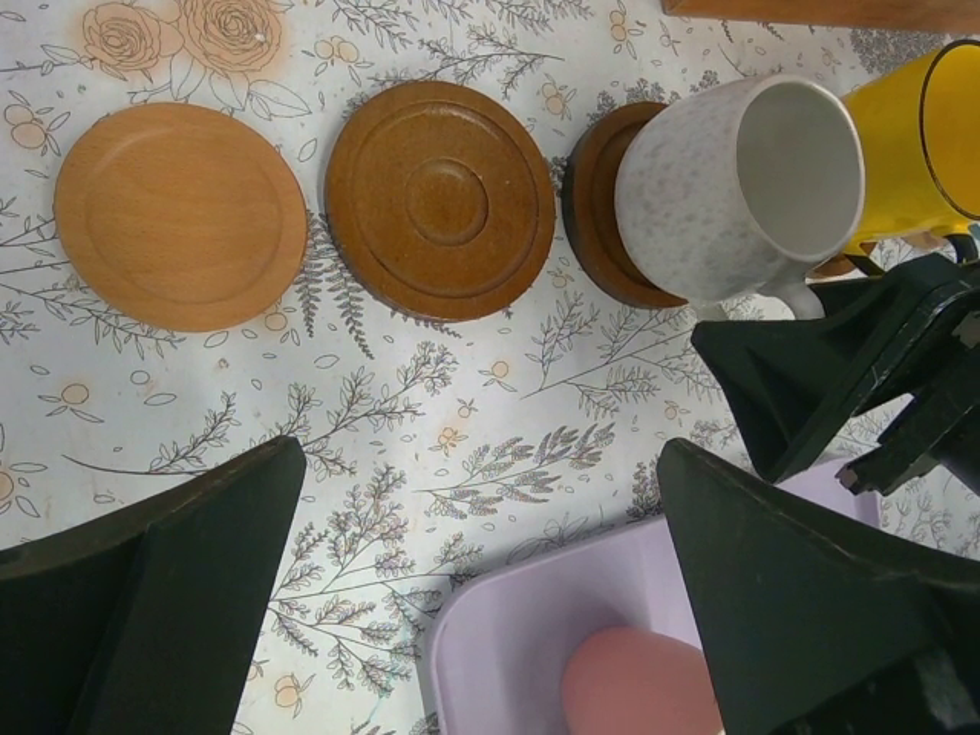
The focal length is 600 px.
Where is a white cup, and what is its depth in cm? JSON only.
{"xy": [720, 210], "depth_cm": 23.5}
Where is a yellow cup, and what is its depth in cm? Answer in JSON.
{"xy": [916, 115], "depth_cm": 27.4}
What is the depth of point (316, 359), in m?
0.26
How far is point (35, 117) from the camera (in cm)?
21.8
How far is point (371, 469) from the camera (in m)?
0.27
